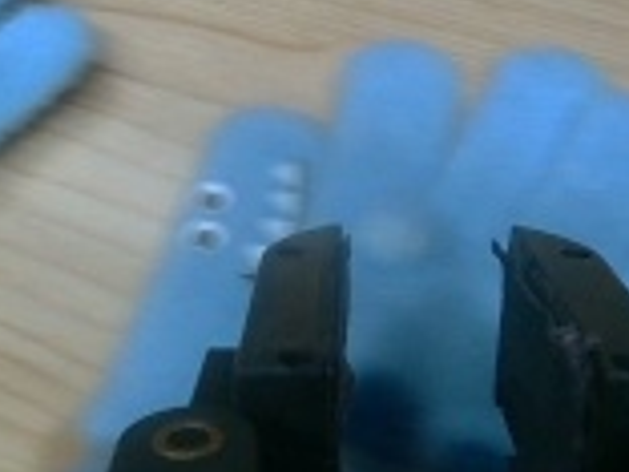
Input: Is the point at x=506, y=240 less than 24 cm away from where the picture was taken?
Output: yes
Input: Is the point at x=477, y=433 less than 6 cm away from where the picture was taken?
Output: no
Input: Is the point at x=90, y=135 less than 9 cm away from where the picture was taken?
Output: no
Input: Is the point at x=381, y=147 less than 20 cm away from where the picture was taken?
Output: yes
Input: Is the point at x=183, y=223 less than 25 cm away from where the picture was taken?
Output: yes
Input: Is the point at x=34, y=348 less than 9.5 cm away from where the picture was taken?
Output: no
